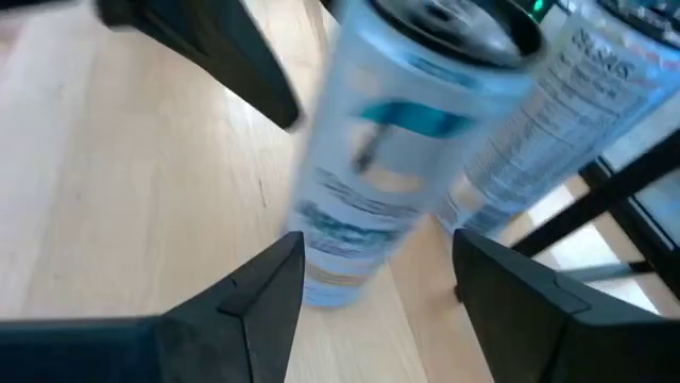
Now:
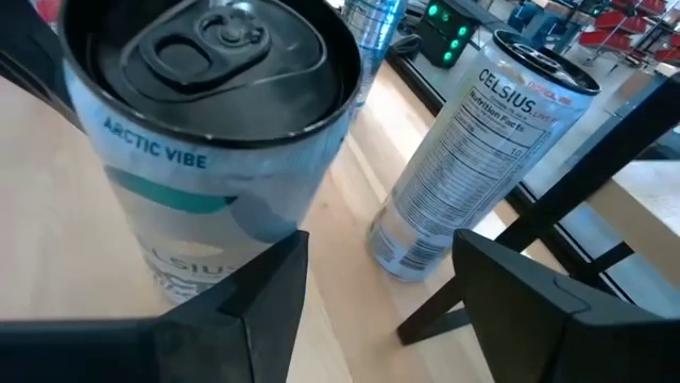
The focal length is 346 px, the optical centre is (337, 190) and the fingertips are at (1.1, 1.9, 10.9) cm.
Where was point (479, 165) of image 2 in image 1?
[560, 131]
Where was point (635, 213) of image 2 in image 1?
out of view
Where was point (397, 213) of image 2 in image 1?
[466, 177]
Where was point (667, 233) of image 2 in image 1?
out of view
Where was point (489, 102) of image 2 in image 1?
[580, 66]
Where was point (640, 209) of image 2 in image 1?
out of view
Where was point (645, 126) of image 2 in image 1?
out of view
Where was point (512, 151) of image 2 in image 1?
[600, 118]
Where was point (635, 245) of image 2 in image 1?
out of view
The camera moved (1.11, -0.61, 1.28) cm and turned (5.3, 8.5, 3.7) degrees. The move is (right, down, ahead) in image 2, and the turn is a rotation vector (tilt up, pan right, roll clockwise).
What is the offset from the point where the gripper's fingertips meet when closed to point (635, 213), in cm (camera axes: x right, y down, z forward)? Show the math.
In image 1: out of view, so can't triangulate
Estimated depth ≈ 11.1 cm
Right of the camera = (x - centre x) · depth / focal length = (635 - 337) · 11.1 / 346 = 9.6 cm
Down from the camera = (y - centre y) · depth / focal length = (213 - 190) · 11.1 / 346 = 0.7 cm
Offset = (right, down, depth) - fingertips = (9.6, 0.7, 11.1) - (1.1, 1.9, 10.9) = (8.5, -1.2, 0.2) cm
Would closing now pinch that exact spot? no
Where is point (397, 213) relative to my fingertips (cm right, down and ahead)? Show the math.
In image 1: (466, 177)
Lens distortion: small
With the camera's turn undone = (466, 177) rotated by (-5.3, -8.5, -3.7) degrees = (410, 203)
Disparity in x = 410 - 397 = 13 px
Pixels from centre = 410 - 337 = 73 px
Depth = (focal length · move right - pixels from centre · move ahead) / disparity = (346 · 1.11 - 73 · 1.28) / 13 = (384.06 - 93.44) / 13 = 290.62 / 13 = 22.4 cm
Right of the camera = (x - centre x) · depth / focal length = (397 - 337) · 22.4 / 346 = 3.9 cm
Down from the camera = (y - centre y) · depth / focal length = (213 - 190) · 22.4 / 346 = 1.5 cm
Offset = (right, down, depth) - fingertips = (3.9, 1.5, 22.4) - (1.1, 1.9, 10.9) = (2.8, -0.4, 11.5) cm
Would closing now pinch that exact spot? no
